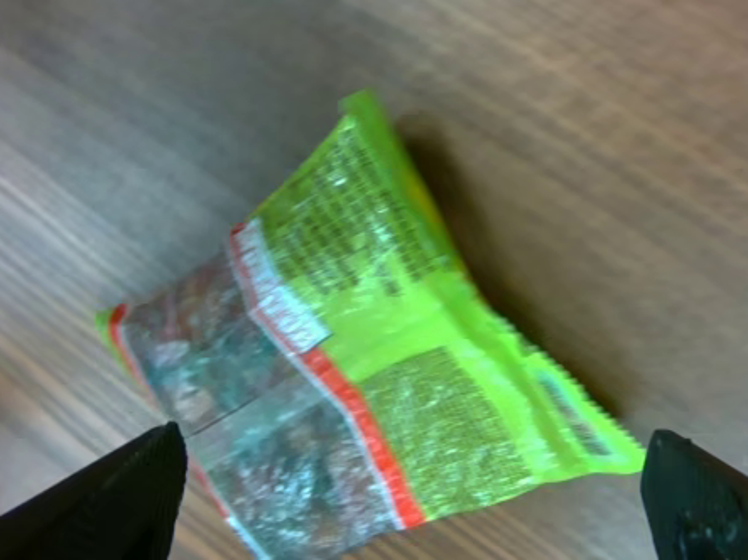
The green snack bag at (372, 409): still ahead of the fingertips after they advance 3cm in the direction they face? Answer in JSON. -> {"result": true}
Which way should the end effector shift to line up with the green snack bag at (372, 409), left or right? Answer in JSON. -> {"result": "left"}
